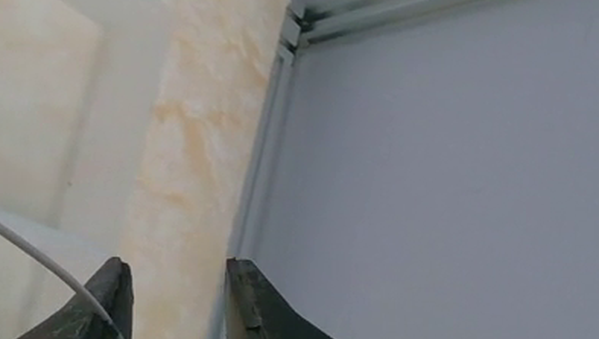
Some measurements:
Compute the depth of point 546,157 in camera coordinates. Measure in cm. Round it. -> 46
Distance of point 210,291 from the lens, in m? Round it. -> 0.45
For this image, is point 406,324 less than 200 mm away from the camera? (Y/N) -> N
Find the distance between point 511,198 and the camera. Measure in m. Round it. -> 0.46
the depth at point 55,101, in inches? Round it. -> 14
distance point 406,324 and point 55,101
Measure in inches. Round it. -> 11
